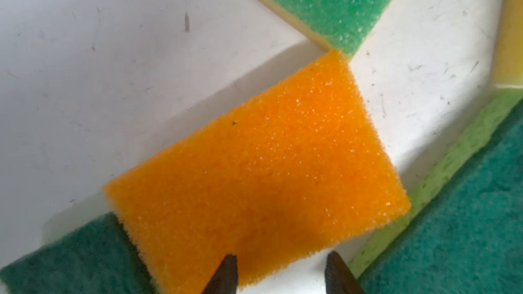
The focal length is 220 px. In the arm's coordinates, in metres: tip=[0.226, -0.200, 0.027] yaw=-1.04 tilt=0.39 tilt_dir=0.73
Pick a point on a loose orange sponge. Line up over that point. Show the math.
Loose orange sponge: pixel (256, 168)
Going straight down, the gripper lands at: (278, 263)
Offset right in the image ≈ -0.009 m
Offset up in the image ≈ 0.038 m
Image right, in the arm's axes = (cos(yaw), sin(yaw)) = (cos(-1.04), sin(-1.04)) = (0.506, -0.862)
Image up, in the arm's axes = (-sin(yaw), cos(yaw)) = (0.862, 0.506)
Move = offset right × image right + offset up × image up = -0.009 × (0.506, -0.862) + 0.038 × (0.862, 0.506) = (0.028, 0.027) m
New position = tip + move = (0.226, -0.200) + (0.028, 0.027) = (0.254, -0.173) m
Length of the move = √(0.028² + 0.027²) = 0.039 m
Lined up before moving (within 0.02 m)? 0.039 ≥ 0.02, so no
